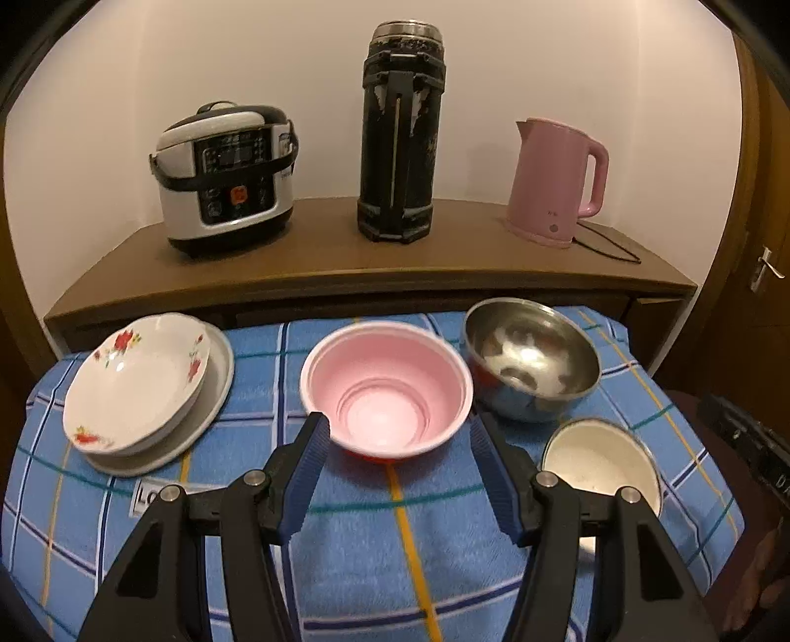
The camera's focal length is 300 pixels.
Q1. Would the NumPy slice img[:, img.shape[1] // 2:] include the part of the white plate at pixel x=217, y=378?
A1. No.

Q2. Would the pink kettle be right of centre in a horizontally flipped copy of this image?
A2. No.

Q3. If one sentence says the white plate at pixel x=217, y=378 is not left of centre and another says the white plate at pixel x=217, y=378 is not right of centre, which sentence is wrong, the second or the first?
A3. The first.

